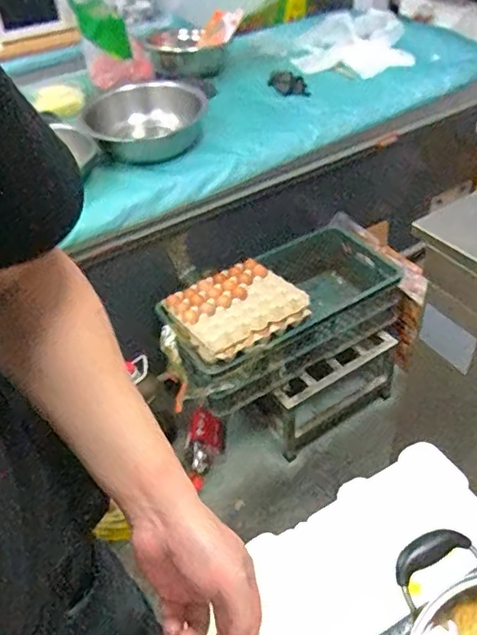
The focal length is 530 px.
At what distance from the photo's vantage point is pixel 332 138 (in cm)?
162.8

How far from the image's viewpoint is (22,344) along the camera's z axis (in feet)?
1.391

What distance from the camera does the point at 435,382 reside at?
1748mm

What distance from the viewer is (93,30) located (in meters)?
1.603

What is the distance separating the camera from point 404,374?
1.837 meters

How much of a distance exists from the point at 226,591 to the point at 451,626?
10.58 inches

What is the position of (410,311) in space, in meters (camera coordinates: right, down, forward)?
(0.531, -0.019, 1.634)

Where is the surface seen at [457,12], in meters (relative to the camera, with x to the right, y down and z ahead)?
(0.937, -1.304, 2.239)

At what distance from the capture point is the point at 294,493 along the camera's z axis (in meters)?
1.634

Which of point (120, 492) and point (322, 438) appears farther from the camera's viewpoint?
point (322, 438)

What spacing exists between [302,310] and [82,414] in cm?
99.9

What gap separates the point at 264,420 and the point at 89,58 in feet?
4.328

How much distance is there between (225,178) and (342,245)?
0.478m

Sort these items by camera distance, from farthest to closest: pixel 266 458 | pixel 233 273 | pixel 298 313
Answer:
1. pixel 266 458
2. pixel 233 273
3. pixel 298 313

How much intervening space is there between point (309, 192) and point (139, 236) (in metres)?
0.672

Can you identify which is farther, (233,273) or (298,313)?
(233,273)

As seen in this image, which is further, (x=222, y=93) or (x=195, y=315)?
(x=222, y=93)

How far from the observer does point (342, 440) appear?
66.71 inches

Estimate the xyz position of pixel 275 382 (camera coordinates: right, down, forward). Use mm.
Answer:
(101, 175, 1439)

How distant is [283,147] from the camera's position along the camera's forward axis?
5.206 feet

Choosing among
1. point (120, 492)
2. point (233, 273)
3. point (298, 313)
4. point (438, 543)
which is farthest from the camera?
point (233, 273)

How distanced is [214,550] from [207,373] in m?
0.944

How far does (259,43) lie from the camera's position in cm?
209.1
